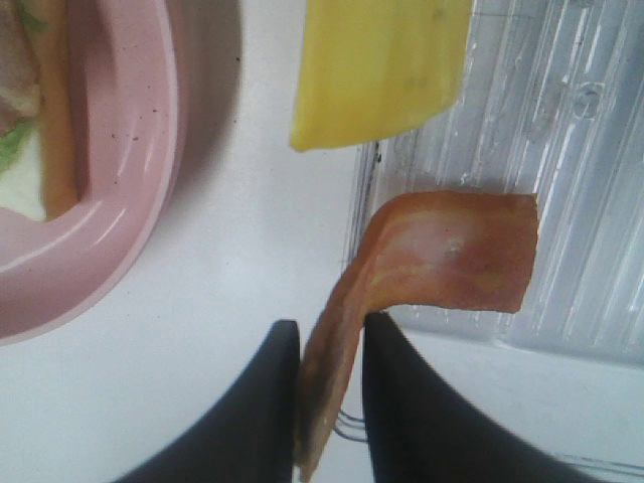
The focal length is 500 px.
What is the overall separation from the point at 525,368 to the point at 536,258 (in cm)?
4.9

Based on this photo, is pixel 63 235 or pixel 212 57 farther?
pixel 63 235

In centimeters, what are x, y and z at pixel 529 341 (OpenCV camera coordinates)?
(8.0, 4.6, 19.5)

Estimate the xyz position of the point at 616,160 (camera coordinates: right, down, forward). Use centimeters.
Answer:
(9.7, -2.1, 16.7)

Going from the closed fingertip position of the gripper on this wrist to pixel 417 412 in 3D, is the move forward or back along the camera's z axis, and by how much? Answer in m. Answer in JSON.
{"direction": "back", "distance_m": 0.045}

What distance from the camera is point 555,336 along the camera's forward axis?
19.3cm

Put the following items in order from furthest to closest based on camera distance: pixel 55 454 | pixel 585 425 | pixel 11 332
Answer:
pixel 55 454 → pixel 585 425 → pixel 11 332

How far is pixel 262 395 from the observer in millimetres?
82

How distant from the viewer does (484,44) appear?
6.24 inches

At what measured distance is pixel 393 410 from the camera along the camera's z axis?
78 millimetres

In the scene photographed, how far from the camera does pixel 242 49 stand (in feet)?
0.547

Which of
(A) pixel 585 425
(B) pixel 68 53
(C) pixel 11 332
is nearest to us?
(B) pixel 68 53

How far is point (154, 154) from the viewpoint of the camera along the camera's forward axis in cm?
16.9

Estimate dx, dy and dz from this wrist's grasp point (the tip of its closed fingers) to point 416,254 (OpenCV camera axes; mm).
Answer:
(32, -21, 50)

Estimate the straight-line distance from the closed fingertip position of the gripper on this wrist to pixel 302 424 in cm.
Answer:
1.8

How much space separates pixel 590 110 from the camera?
162 mm

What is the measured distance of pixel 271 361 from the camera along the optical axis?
0.306 feet

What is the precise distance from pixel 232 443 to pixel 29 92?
126 mm

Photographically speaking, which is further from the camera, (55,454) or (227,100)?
(55,454)

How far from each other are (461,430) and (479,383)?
14.7cm

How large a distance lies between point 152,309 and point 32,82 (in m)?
0.100

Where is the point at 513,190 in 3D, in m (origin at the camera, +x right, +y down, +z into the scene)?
(0.066, -0.011, 0.174)

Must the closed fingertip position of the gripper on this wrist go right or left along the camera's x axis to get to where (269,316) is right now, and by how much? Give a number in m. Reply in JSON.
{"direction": "left", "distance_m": 0.022}

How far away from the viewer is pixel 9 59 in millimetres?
144

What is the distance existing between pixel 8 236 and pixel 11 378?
0.261 feet

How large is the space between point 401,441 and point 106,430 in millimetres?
212
